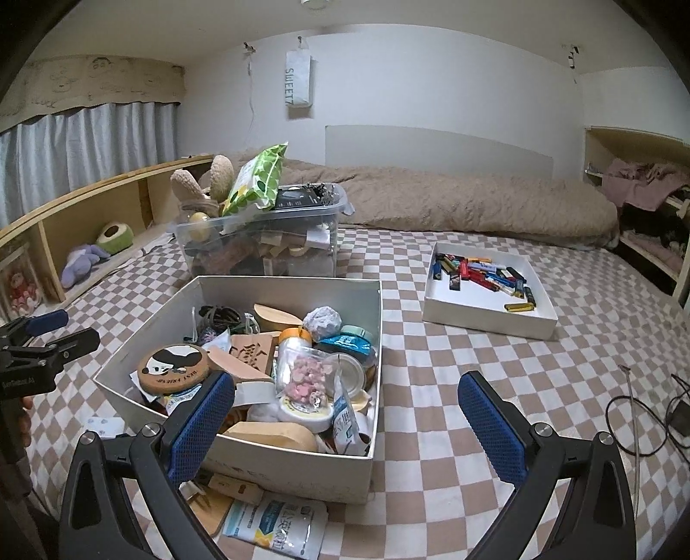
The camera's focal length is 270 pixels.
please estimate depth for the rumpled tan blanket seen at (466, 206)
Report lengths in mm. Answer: roughly 824 millimeters
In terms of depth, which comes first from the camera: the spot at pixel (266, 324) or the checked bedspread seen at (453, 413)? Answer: the checked bedspread seen at (453, 413)
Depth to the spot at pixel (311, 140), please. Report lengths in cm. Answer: roughly 109.2 centimeters
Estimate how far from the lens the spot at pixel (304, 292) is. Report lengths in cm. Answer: roughly 39.0 centimeters
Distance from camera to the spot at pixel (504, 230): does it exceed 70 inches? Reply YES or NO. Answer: NO
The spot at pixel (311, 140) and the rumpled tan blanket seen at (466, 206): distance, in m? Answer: roughly 0.768 meters
